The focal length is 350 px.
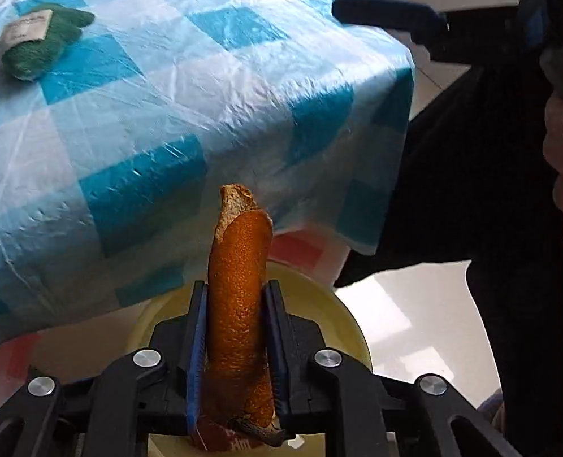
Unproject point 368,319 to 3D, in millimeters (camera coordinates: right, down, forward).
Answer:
(182, 187, 688)

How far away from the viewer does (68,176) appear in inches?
4.56

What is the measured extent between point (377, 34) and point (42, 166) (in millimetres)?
261

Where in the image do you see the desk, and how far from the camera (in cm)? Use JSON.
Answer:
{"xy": [100, 131], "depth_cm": 13.1}

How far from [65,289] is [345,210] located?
0.246 metres

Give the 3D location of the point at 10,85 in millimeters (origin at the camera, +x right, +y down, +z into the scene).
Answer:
(-142, -75, 132)

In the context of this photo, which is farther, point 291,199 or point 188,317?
point 291,199

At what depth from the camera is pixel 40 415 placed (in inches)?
2.02

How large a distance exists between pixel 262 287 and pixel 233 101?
9.5 centimetres

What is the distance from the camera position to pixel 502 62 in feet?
0.473

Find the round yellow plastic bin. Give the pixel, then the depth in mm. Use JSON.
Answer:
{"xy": [341, 329], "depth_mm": 322}

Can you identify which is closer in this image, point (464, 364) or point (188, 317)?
point (188, 317)

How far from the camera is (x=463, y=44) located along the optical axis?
0.481ft

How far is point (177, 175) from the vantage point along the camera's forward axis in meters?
0.139

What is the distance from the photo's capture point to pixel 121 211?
0.127m

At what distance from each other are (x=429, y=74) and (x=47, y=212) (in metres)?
1.448

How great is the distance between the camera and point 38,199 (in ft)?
0.352

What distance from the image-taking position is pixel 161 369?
74 millimetres

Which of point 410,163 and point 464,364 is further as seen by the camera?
point 464,364
